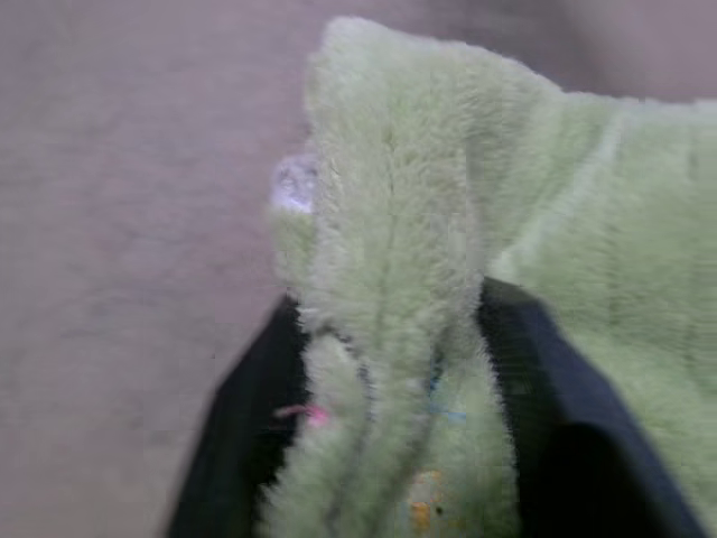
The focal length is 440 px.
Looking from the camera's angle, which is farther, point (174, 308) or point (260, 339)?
point (174, 308)

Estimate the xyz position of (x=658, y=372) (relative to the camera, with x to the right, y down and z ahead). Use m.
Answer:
(0.058, 0.020, 0.083)

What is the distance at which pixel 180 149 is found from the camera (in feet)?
0.42

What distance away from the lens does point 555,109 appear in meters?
0.10

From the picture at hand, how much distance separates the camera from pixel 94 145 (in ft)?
0.40

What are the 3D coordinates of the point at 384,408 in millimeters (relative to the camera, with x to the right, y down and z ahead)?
(5, 22, 70)

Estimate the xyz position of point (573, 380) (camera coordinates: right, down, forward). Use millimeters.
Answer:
(32, 16, 65)

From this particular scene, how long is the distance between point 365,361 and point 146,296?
0.07 meters

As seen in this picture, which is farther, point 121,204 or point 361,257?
point 121,204

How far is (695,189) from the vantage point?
0.09 meters

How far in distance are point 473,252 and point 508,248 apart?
1.5 centimetres

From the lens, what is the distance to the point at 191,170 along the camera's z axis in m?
0.13

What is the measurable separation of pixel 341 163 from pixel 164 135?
0.07 metres

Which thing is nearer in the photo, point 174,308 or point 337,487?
point 337,487

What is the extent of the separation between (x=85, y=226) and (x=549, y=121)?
0.389ft

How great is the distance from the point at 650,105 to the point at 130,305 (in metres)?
0.14

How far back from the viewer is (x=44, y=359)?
0.10 meters

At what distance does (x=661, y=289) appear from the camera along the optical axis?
0.282 feet

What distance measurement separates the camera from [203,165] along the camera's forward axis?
127 millimetres

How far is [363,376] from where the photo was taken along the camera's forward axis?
7.1 centimetres

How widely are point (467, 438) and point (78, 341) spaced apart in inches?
3.62
